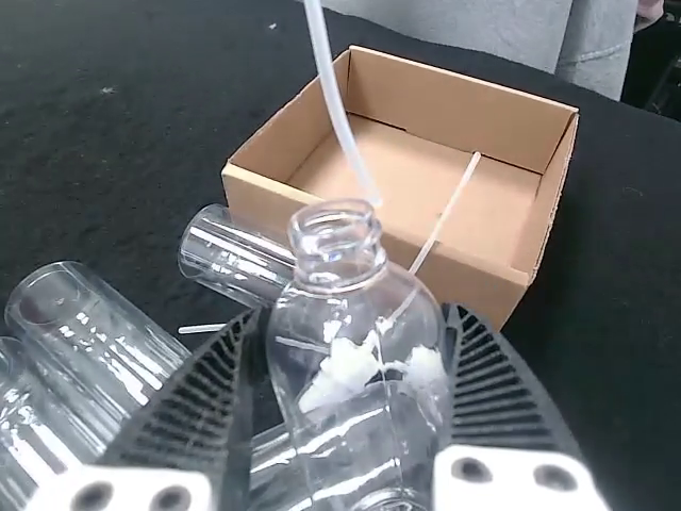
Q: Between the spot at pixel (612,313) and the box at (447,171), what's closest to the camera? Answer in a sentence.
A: It's the spot at pixel (612,313).
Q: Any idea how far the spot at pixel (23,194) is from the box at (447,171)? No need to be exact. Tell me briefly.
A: Roughly 0.27m.
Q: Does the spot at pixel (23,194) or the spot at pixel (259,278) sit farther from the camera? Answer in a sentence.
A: That's the spot at pixel (23,194).
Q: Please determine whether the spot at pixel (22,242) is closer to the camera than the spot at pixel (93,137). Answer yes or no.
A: yes
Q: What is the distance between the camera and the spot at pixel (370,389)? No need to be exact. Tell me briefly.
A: 0.11m from the camera.
